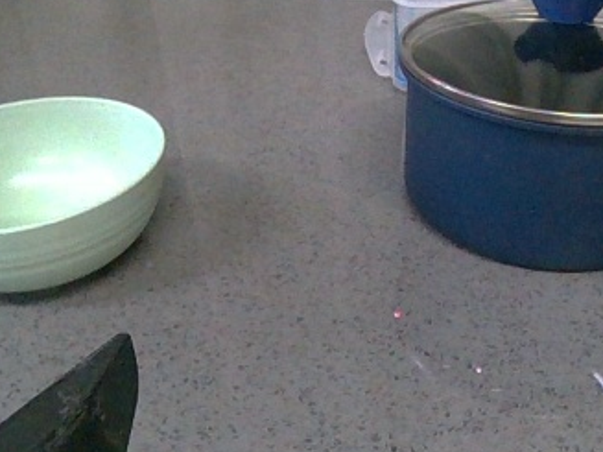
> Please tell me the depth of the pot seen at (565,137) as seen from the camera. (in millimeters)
313
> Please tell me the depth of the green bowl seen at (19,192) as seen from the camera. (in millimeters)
421
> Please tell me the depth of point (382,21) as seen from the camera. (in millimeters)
667
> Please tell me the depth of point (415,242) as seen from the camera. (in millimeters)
389
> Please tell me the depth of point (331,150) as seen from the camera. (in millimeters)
480
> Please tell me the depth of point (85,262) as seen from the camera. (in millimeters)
344
